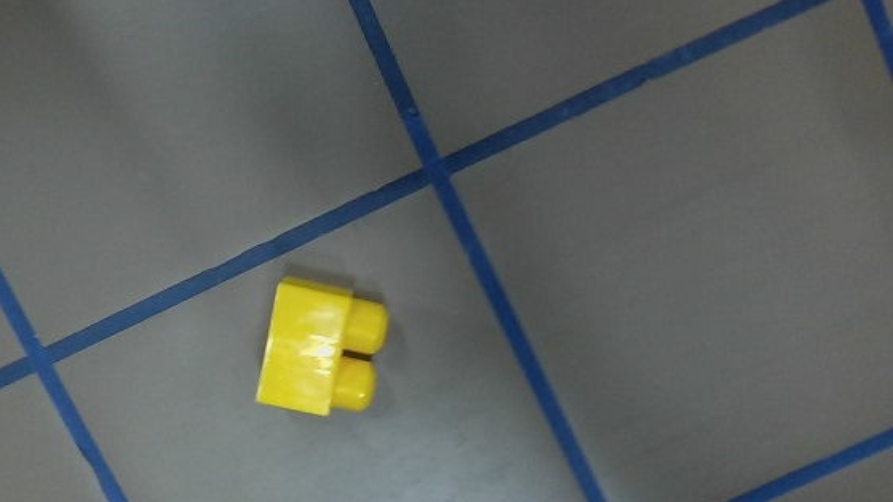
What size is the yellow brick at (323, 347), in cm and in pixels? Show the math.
Actual size ~ 7.2 cm
Edges: (310, 413), (337, 284)
Apparent size = sqrt((337 - 310)**2 + (413 - 284)**2) = 132 px
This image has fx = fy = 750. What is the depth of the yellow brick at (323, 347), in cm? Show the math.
Distance = focal length * actual size / apparent size = 750 * 7.2 / 132 = 40.9 cm
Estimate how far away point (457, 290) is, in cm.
41.7
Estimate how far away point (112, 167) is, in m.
0.406
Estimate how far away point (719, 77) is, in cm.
39.6
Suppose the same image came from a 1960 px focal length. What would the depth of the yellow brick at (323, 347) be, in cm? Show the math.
Distance = focal length * actual size / apparent size = 1960 * 7.2 / 132 = 106.9 cm
